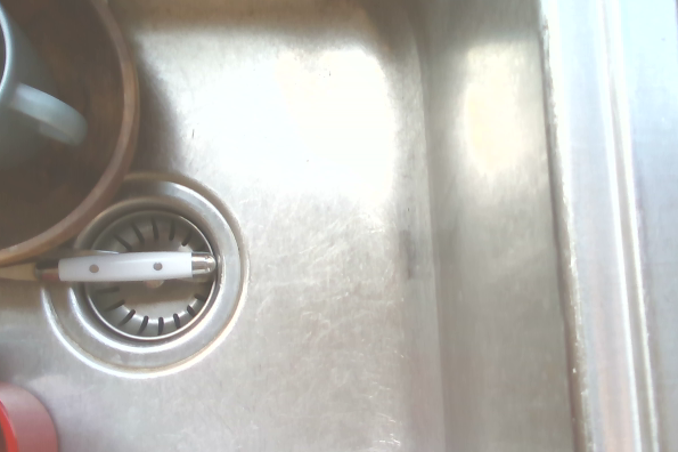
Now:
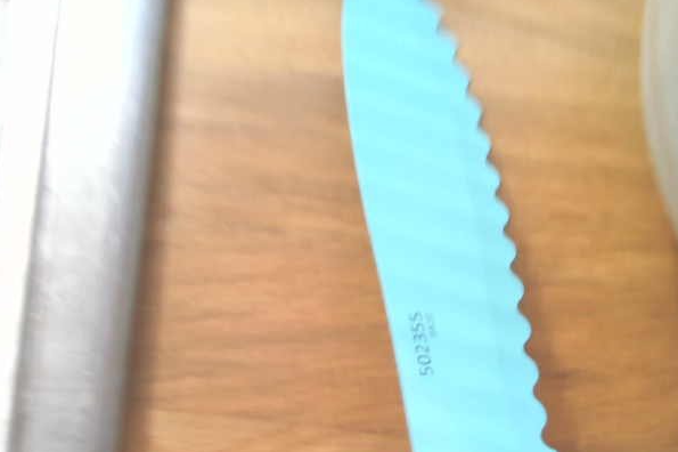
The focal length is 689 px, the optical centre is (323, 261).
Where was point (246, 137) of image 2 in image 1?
out of view
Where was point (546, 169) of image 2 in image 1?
out of view
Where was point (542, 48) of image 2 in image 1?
out of view
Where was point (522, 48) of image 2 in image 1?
out of view
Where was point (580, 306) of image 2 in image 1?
out of view
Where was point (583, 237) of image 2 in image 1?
out of view
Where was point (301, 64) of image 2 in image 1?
out of view
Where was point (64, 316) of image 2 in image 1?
[670, 330]
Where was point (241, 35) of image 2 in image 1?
out of view
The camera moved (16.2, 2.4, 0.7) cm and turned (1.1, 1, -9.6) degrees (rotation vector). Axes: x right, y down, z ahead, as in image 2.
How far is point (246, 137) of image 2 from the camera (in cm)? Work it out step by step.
In image 1: out of view, so can't triangulate
Depth ≈ 21.0 cm
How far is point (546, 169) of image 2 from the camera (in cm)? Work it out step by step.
In image 1: out of view, so can't triangulate
Depth ≈ 21.3 cm
